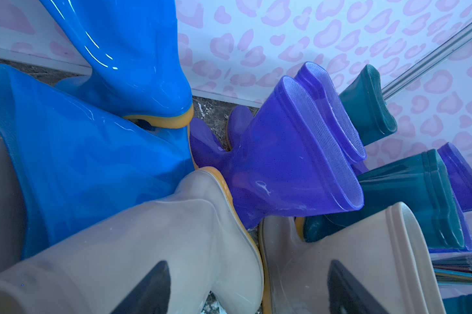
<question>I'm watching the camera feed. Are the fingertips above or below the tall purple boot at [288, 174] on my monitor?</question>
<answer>The fingertips appear below the tall purple boot at [288, 174] in the shot.</answer>
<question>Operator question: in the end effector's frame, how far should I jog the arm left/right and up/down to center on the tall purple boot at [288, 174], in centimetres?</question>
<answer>Go 5.2 cm to the right and 6.4 cm down.</answer>
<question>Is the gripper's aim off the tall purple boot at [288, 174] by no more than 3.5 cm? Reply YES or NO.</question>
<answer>NO</answer>
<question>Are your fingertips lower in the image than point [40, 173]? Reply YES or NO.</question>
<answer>YES.</answer>
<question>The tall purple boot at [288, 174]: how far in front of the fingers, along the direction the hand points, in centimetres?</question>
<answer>17.0 cm ahead.</answer>
